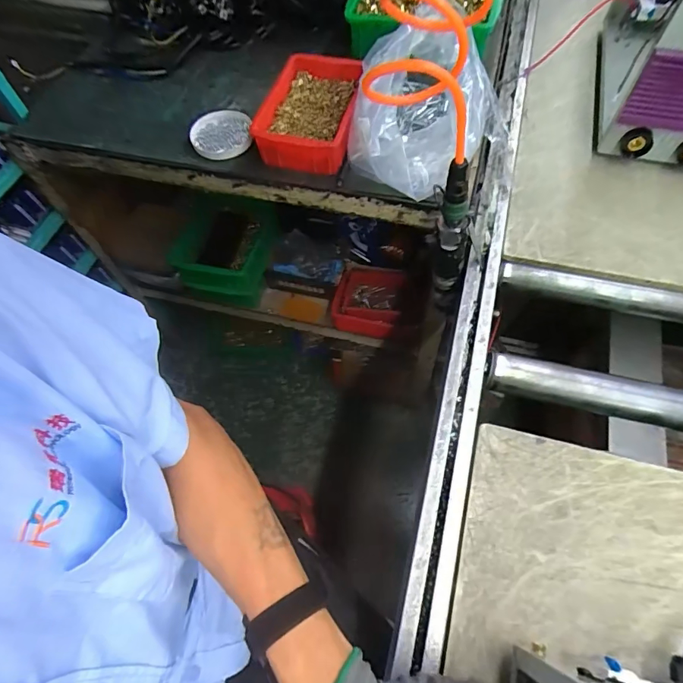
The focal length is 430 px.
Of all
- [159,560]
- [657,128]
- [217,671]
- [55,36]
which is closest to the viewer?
[159,560]

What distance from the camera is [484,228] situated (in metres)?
0.595

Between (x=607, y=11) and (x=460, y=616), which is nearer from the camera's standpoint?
(x=460, y=616)

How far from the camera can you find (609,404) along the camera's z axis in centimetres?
49.9

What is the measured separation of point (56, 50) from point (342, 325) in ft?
2.906

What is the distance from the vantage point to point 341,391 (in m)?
1.276

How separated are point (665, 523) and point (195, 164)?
739 millimetres

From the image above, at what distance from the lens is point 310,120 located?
66.3cm

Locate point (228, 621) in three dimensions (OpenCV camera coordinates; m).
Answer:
(-0.117, 0.291, 0.448)

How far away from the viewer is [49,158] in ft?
2.375

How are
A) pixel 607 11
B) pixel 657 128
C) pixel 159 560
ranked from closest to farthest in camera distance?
pixel 159 560, pixel 657 128, pixel 607 11

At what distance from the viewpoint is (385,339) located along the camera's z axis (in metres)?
0.964

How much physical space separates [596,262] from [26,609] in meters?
0.640

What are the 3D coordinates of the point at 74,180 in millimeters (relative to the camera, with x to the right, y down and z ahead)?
(-497, -299, 803)

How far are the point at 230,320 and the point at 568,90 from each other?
41.07 inches

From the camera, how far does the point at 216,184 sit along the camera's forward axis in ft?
2.171

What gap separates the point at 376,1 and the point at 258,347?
932 millimetres

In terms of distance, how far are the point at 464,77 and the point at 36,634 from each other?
0.680 metres

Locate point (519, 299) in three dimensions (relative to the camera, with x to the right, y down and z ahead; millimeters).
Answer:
(420, -99, 1017)

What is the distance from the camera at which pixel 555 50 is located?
72.6cm

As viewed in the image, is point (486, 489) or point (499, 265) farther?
point (499, 265)

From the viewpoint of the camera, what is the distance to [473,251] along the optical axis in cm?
57.9
